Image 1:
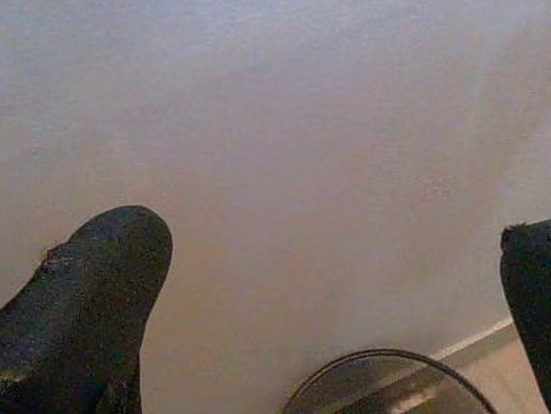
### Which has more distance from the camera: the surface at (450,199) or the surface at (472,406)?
The surface at (472,406)

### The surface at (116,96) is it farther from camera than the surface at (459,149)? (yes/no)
No

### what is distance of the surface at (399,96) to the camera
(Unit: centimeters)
37.3 cm

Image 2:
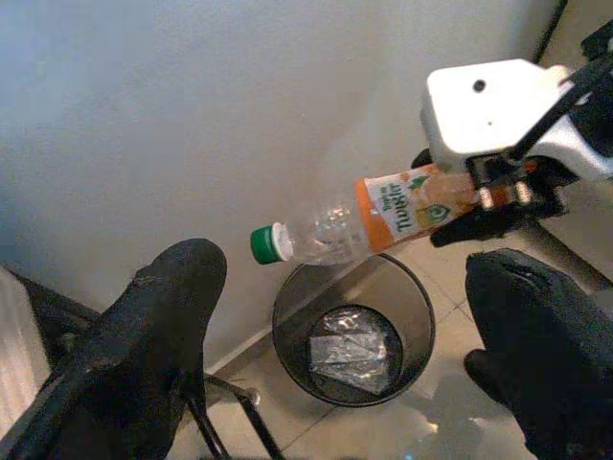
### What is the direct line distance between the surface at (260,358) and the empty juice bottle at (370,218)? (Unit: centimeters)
67.6 cm

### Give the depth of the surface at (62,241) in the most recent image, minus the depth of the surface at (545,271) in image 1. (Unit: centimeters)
25.2 cm

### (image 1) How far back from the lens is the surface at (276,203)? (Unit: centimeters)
40.4 cm

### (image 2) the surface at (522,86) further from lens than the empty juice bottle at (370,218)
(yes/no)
No

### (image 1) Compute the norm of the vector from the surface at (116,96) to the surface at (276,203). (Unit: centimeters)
15.8 cm

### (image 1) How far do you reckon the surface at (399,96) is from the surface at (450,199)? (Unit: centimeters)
16.2 cm

